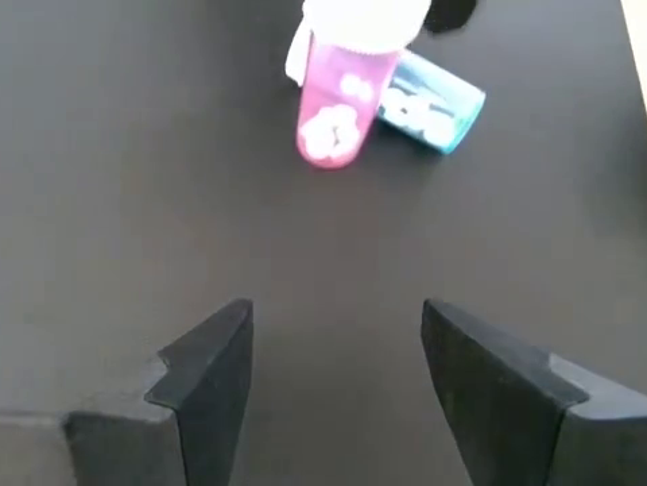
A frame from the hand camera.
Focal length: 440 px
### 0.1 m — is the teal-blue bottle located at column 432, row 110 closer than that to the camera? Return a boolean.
False

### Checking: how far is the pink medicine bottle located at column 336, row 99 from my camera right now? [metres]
Looks like 0.121 m.

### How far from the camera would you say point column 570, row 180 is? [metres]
Point column 570, row 180 sits about 0.164 m away.

